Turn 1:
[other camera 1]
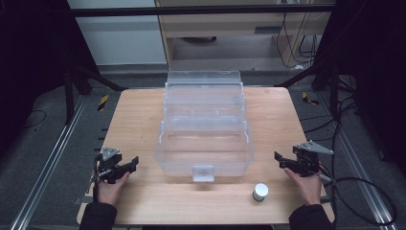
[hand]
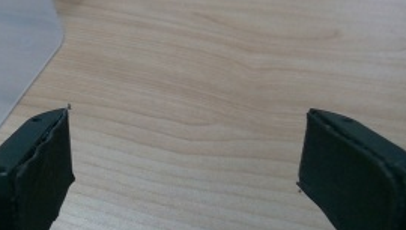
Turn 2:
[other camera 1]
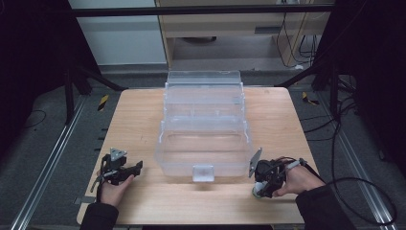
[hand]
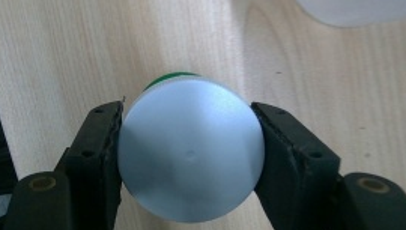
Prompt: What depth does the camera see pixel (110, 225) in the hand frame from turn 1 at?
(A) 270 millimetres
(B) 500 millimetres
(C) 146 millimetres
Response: C

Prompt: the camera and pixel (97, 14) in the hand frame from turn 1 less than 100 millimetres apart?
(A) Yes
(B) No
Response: B

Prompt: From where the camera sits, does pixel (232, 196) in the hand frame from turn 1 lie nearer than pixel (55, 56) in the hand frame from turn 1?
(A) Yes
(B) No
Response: A

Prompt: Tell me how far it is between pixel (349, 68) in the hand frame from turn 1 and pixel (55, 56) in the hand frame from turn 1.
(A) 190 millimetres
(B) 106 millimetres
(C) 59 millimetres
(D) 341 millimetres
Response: A

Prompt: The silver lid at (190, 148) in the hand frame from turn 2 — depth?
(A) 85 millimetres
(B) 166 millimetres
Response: A

